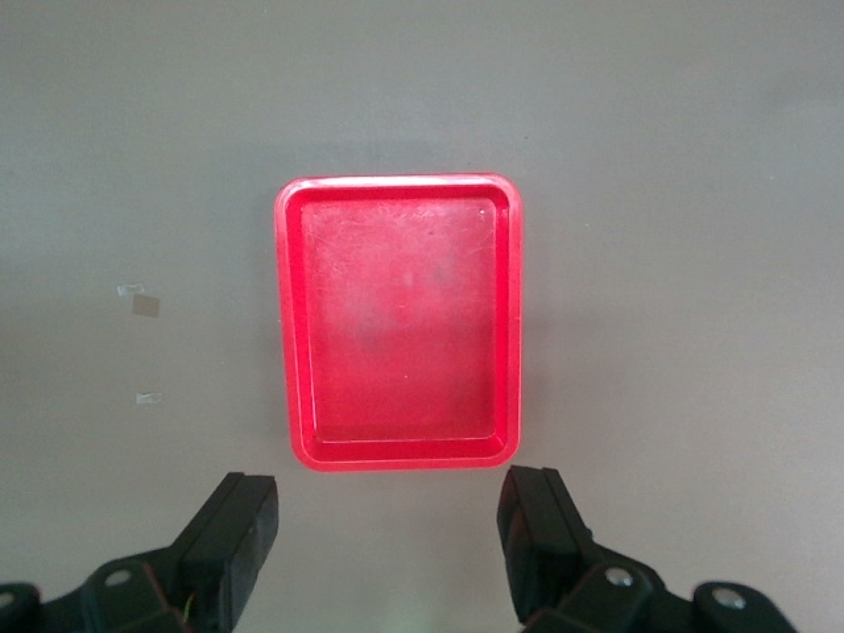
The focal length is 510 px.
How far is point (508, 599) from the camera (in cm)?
65.8
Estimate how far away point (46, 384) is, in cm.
60.2
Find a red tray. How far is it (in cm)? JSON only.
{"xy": [400, 267], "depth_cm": 57.8}
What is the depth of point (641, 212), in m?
0.571
